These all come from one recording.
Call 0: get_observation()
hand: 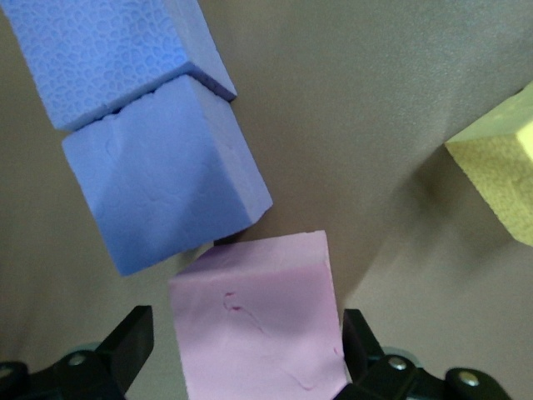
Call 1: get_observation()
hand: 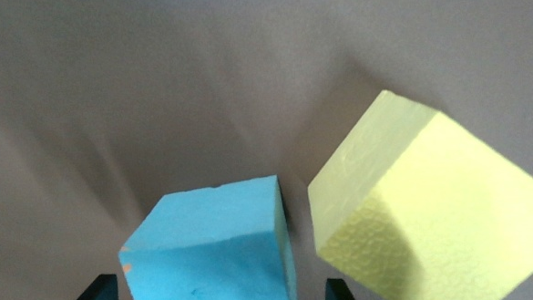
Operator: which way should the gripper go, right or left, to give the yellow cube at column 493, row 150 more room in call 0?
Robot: Left
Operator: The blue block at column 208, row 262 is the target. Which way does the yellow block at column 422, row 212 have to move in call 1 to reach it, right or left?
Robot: Left
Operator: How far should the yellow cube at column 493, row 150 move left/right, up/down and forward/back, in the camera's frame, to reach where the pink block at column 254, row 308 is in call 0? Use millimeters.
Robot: 87 millimeters to the left, then 58 millimeters down, then 3 millimeters forward
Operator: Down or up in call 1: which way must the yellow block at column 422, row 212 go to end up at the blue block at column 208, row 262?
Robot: Down
